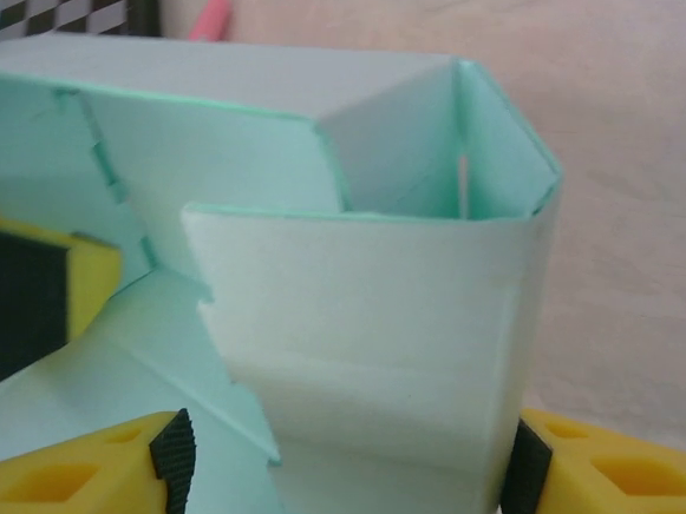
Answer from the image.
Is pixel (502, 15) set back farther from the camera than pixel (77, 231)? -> Yes.
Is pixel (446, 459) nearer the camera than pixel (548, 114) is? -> Yes.
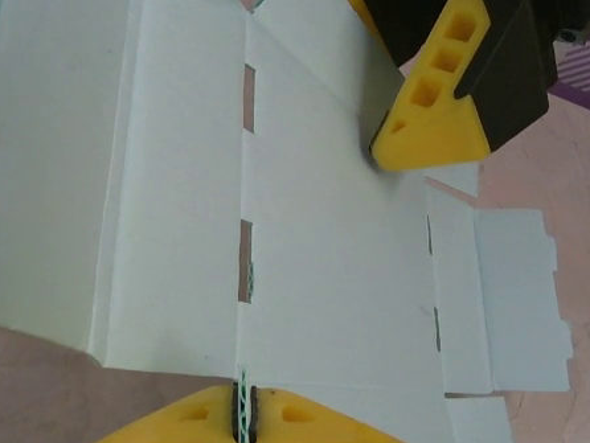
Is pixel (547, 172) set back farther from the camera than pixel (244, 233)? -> Yes.
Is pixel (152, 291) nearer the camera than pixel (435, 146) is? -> Yes.
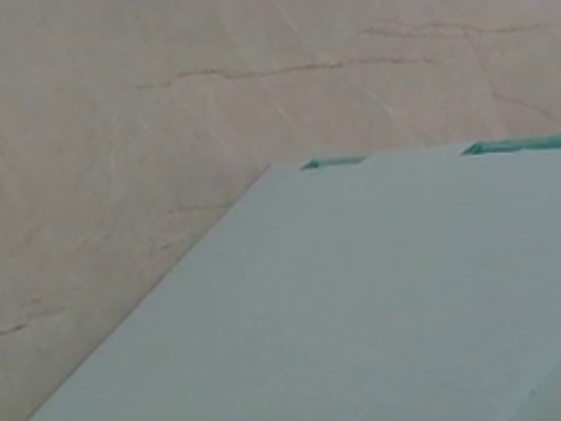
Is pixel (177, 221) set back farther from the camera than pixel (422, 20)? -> No.
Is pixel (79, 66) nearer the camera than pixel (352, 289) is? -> No.
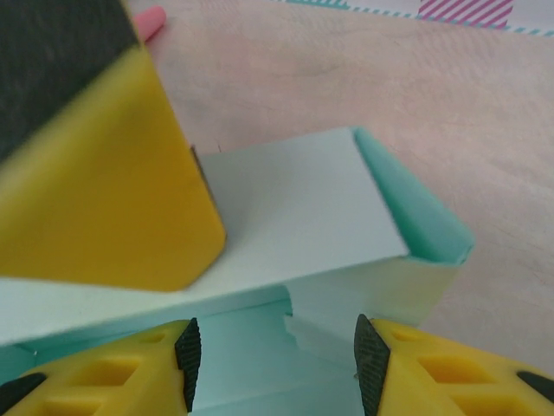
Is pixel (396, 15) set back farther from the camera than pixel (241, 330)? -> Yes.
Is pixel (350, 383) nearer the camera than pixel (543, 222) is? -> Yes.
